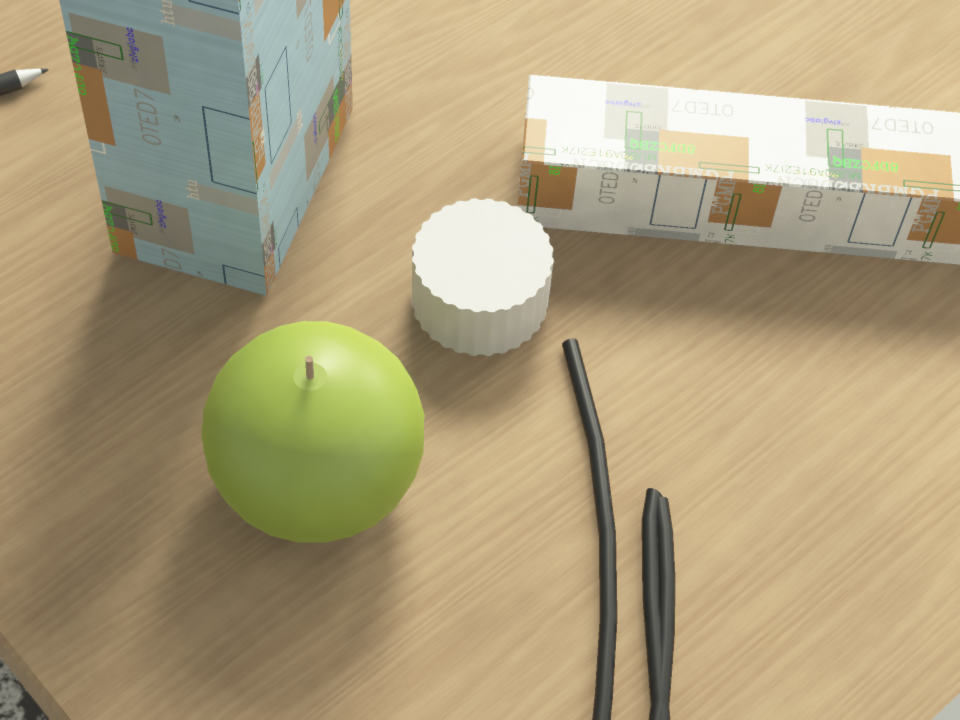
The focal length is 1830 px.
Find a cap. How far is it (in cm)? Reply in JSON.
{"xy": [481, 276], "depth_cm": 66.0}
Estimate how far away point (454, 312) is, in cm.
65.6
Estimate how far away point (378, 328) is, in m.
0.680
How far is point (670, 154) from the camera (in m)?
0.681
